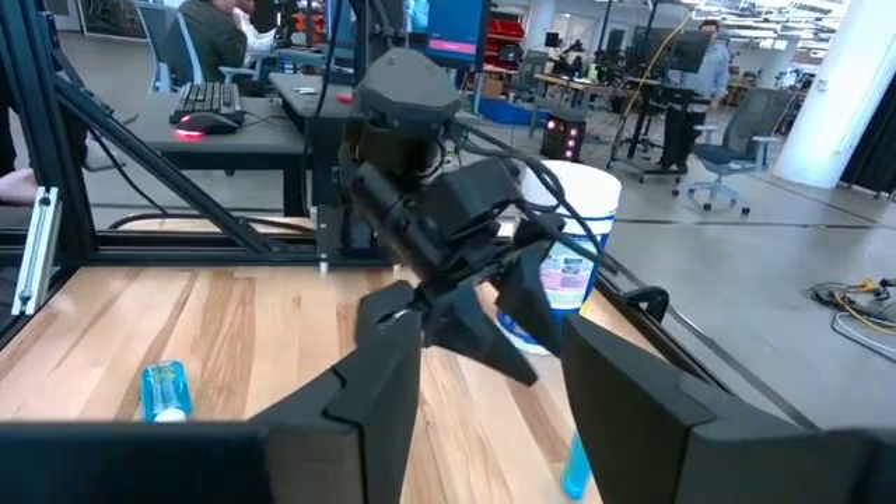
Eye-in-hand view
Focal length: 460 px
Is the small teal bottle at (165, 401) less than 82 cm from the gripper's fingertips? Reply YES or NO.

YES.

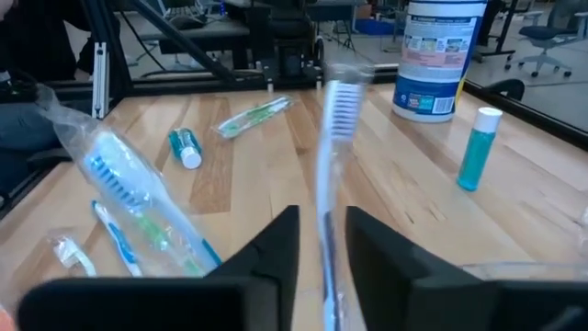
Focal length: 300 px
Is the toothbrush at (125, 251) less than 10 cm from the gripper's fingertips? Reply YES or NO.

NO.

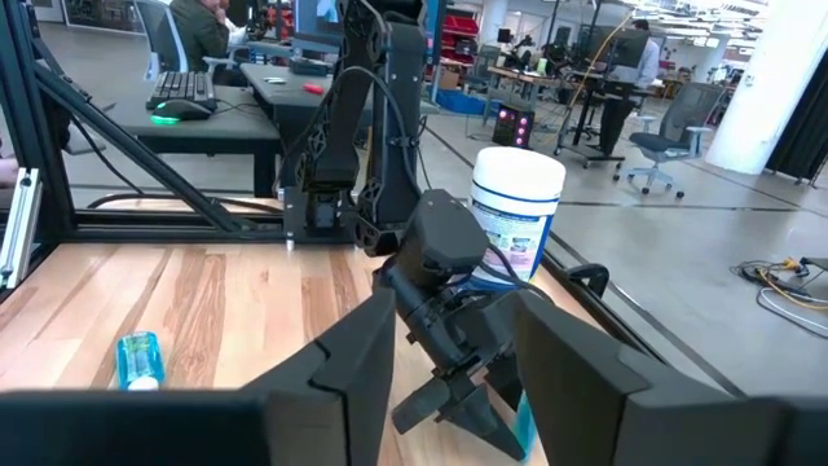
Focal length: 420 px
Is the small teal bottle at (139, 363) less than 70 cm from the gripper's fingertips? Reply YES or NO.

YES.

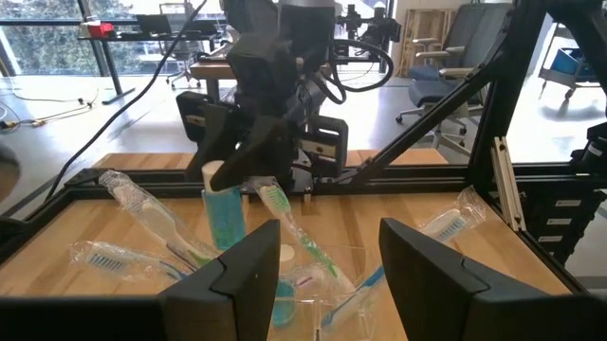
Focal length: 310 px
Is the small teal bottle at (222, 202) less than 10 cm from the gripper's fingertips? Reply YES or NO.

NO.

